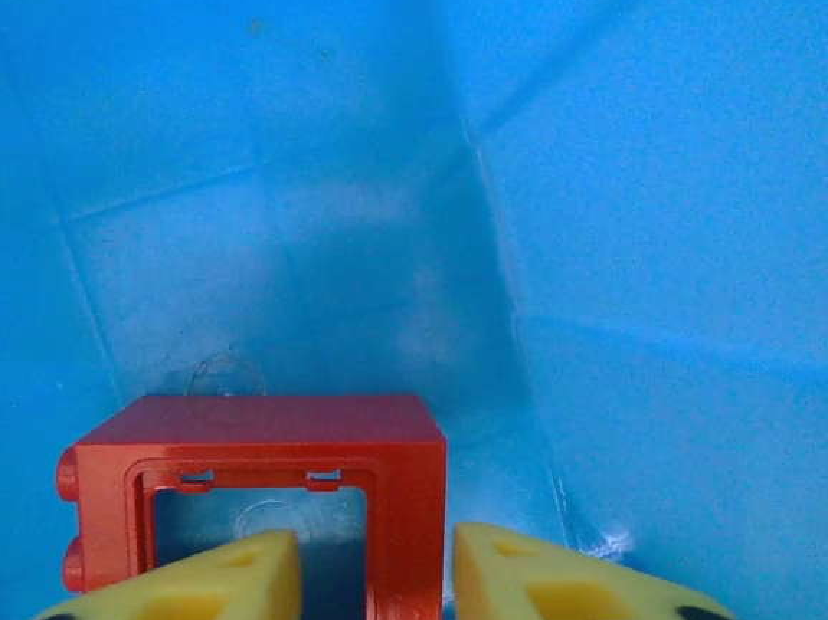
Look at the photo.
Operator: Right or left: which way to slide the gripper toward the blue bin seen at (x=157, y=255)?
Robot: left
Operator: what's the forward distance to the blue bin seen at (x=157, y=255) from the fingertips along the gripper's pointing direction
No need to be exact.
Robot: about 4 centimeters
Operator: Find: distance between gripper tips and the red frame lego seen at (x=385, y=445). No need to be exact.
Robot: about 2 centimeters
